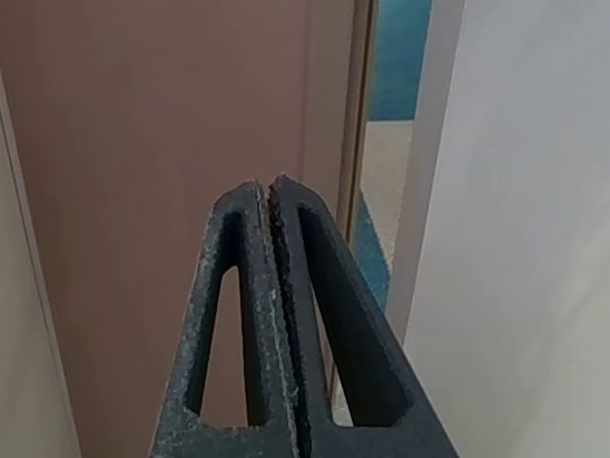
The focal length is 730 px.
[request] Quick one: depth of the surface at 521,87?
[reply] Maybe 536 millimetres.
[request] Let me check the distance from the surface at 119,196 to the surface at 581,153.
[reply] ~416 millimetres
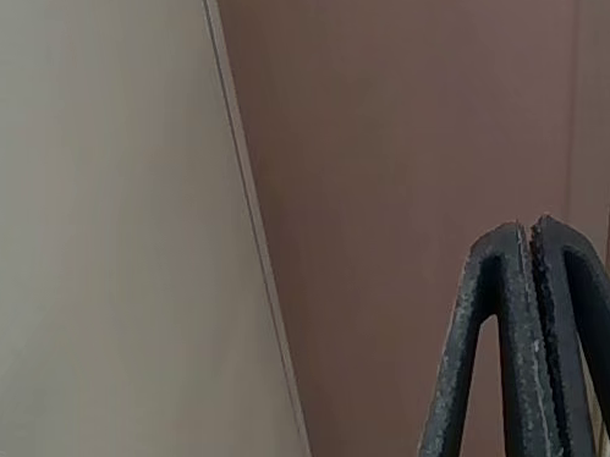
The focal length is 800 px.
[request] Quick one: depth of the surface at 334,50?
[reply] Maybe 645 millimetres.
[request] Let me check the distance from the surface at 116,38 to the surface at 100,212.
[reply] ~86 millimetres
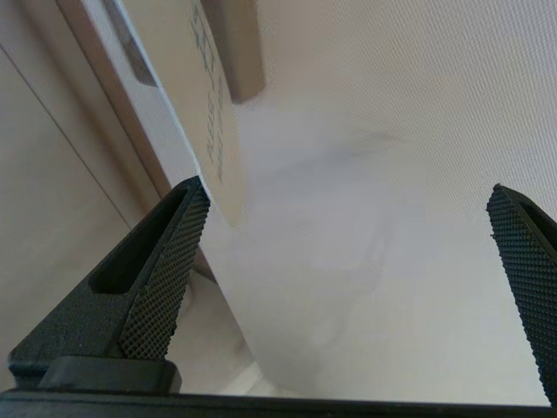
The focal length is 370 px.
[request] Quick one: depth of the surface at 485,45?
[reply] Maybe 156 millimetres.
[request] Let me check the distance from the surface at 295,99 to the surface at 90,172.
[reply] ~504 millimetres
